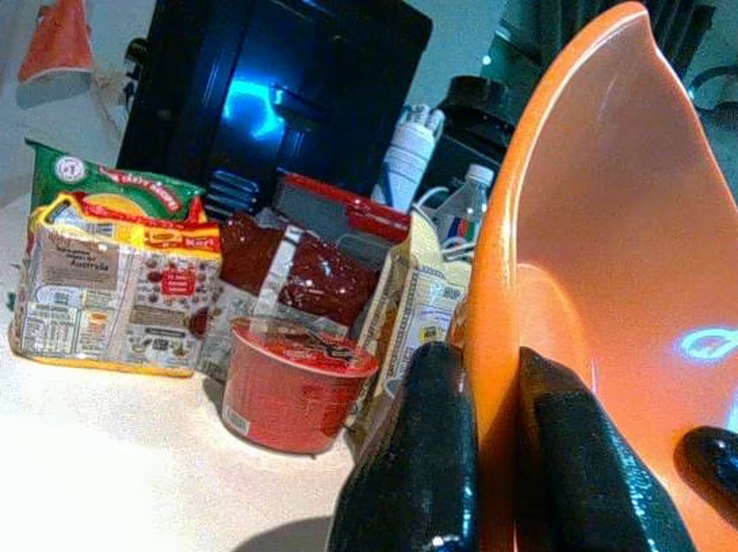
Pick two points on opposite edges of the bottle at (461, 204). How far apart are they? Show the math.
Real size: about 9.9 cm
Opposite edges: (448, 247), (474, 164)
Apparent size = sqrt((474 - 448)^2 + (247 - 164)^2) = 87 px
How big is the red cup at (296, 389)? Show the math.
Real size: about 10.4 cm
Opposite edges: (229, 367), (349, 407)
Apparent size = sqrt((349 - 229)^2 + (407 - 367)^2) = 126 px
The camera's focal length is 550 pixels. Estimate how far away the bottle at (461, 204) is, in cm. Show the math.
Depth = focal length * real size / apparent size = 550 * 9.9 / 87 = 62.6 cm
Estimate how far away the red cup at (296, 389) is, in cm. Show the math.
Depth = focal length * real size / apparent size = 550 * 10.4 / 126 = 45.4 cm
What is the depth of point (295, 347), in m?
0.463
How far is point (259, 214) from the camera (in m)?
0.580
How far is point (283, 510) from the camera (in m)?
0.374
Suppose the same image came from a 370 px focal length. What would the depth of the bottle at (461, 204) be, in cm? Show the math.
Depth = focal length * real size / apparent size = 370 * 9.9 / 87 = 42.1 cm
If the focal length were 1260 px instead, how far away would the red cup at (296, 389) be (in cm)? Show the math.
Depth = focal length * real size / apparent size = 1260 * 10.4 / 126 = 104.0 cm
